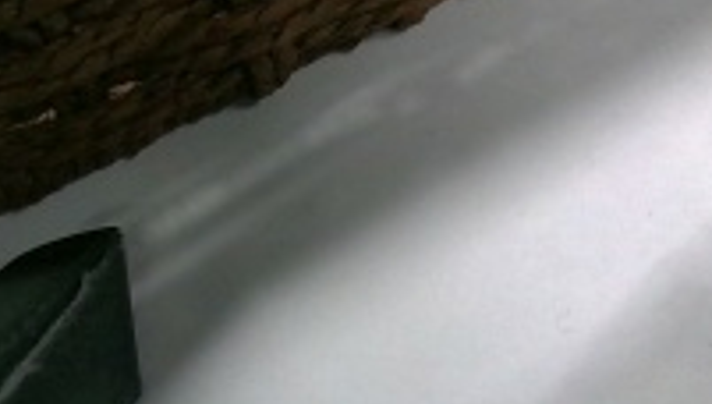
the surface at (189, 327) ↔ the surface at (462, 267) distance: 3.8 cm
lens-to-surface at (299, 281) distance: 10.6 cm
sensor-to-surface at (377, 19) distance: 11.7 cm
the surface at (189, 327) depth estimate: 10.3 cm
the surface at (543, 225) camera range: 10.9 cm
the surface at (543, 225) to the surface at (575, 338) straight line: 1.7 cm
